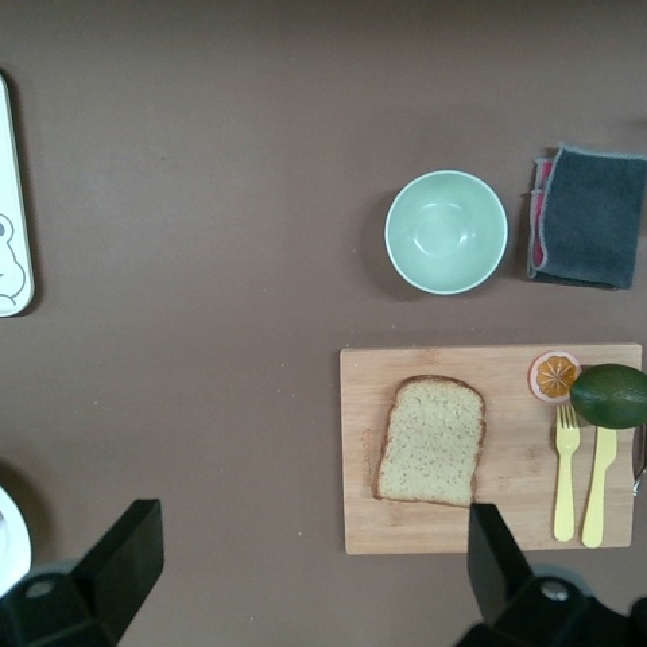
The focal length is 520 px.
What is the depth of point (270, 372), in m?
0.581
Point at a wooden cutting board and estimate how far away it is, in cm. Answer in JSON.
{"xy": [518, 465], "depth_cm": 58.3}
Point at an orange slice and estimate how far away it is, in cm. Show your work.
Pixel: (554, 371)
Edge pixels: (542, 399), (563, 350)
Size in pixels = √((563 − 542)² + (399 − 350)²) = 53 px
True size ≈ 5.7 cm
Depth = focal length × true size ÷ size in pixels = 520 × 5.7 ÷ 53 = 55.9 cm
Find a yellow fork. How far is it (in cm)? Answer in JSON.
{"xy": [565, 417], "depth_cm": 56.8}
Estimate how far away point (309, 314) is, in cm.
57.3
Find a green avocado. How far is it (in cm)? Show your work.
Pixel: (613, 396)
Edge pixels: (615, 364), (615, 427)
Size in pixels = 427 − 364 = 63 px
True size ≈ 6.3 cm
Depth = focal length × true size ÷ size in pixels = 520 × 6.3 ÷ 63 = 52.0 cm
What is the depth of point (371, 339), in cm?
57.7
